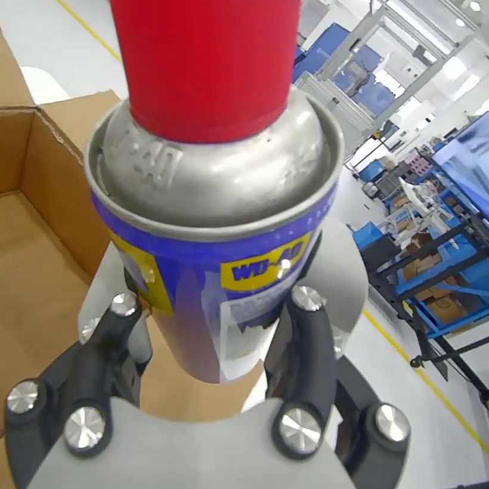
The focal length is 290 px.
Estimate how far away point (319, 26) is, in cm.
474.4
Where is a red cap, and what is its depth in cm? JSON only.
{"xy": [205, 7], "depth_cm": 4.3}
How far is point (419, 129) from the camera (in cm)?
488.2
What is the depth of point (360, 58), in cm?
316.4
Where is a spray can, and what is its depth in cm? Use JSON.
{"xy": [213, 173], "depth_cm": 5.9}
